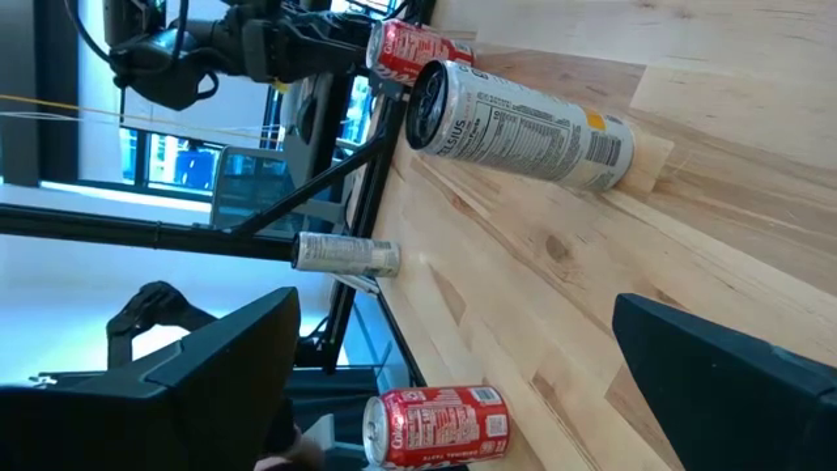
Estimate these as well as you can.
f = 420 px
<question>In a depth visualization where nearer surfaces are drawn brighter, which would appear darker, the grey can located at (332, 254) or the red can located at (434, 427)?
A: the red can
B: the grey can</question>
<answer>B</answer>
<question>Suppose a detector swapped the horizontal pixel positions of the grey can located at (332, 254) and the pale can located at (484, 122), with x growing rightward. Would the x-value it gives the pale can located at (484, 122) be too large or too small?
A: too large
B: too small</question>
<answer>B</answer>
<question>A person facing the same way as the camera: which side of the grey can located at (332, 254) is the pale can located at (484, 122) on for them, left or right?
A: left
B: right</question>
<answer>B</answer>
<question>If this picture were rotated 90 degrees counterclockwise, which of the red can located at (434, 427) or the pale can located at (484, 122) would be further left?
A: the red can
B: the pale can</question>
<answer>B</answer>
